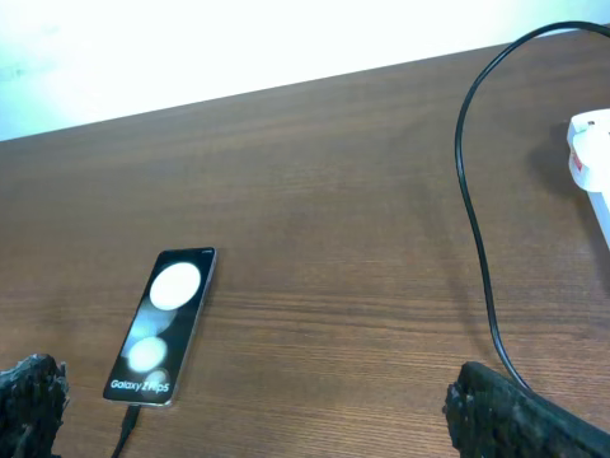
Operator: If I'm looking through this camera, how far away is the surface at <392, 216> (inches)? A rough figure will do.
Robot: Looks like 16in.
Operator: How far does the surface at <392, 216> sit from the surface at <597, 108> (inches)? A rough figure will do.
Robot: Roughly 9in in a straight line.
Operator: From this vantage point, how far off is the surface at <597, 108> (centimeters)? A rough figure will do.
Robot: The depth is 45cm.
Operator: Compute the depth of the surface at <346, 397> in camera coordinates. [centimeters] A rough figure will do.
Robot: I'd say 30cm.
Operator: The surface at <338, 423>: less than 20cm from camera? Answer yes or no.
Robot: no
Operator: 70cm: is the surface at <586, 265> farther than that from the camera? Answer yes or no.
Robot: no
